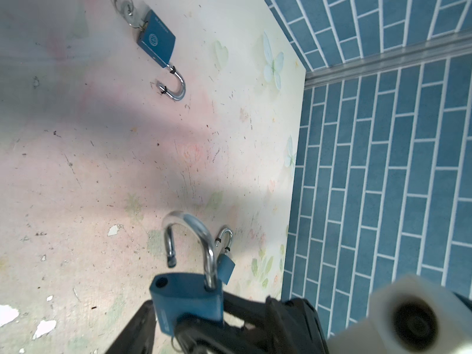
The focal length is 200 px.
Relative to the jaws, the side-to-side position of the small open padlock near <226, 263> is 3 cm right.
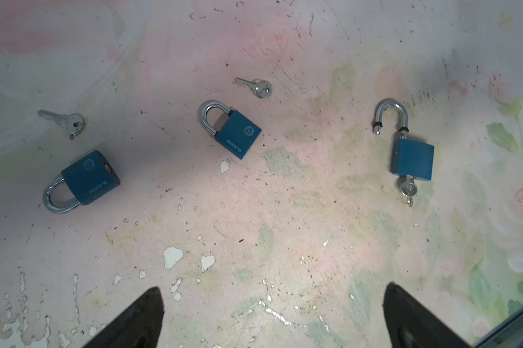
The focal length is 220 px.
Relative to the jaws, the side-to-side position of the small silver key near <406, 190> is 16 cm right.
